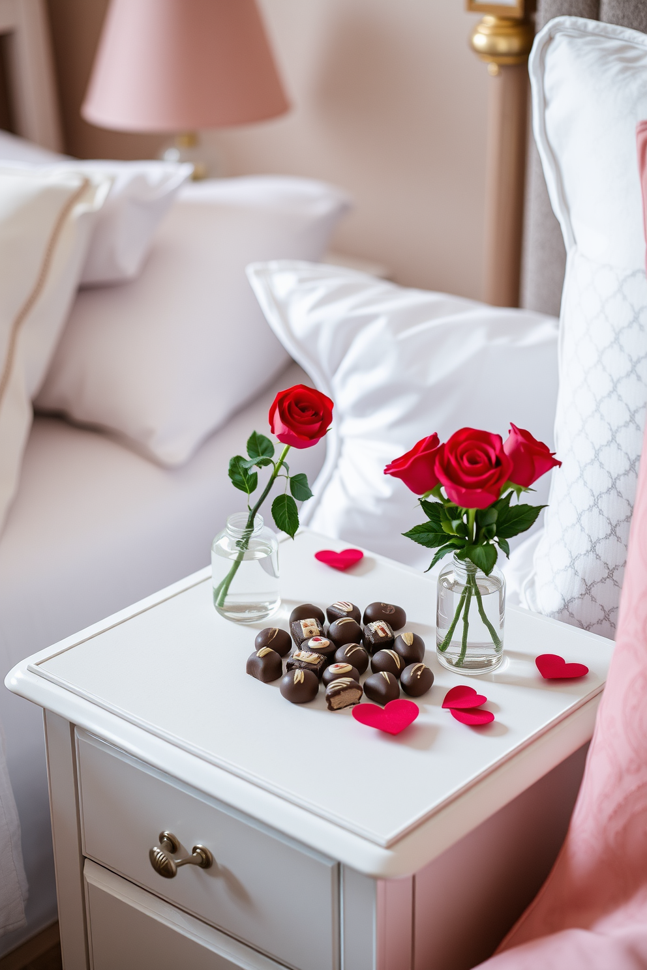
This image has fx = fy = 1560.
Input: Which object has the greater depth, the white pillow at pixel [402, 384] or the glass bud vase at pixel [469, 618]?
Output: the white pillow
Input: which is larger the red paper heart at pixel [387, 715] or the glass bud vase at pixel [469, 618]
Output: the glass bud vase
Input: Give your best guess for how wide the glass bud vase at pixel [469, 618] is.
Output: 0.06 m
